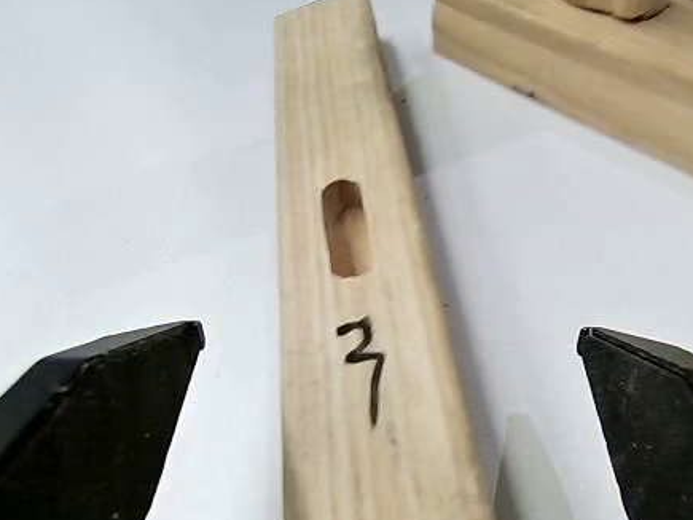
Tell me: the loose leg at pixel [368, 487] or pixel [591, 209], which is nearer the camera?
loose leg at pixel [368, 487]
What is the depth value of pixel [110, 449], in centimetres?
7.2
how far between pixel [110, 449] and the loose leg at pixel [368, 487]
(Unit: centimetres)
4.2
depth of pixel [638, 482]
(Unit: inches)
2.7
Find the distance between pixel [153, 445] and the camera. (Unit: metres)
0.082
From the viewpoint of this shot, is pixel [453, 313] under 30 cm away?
yes
